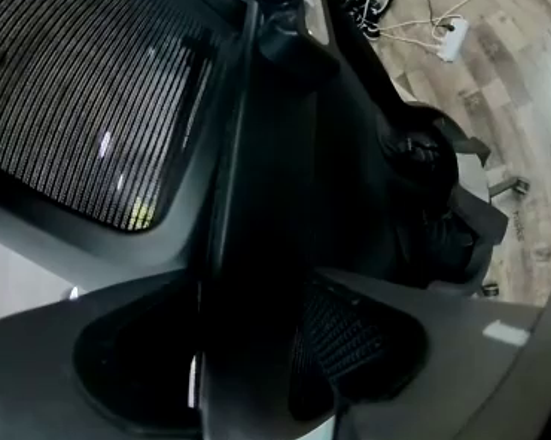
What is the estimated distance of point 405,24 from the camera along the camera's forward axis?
2.966ft

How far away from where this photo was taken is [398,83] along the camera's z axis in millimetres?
1034

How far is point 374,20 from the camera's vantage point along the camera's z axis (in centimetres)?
105.7

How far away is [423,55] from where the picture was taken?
87.1 centimetres

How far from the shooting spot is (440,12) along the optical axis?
71.4cm

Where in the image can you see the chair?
(73, 107)
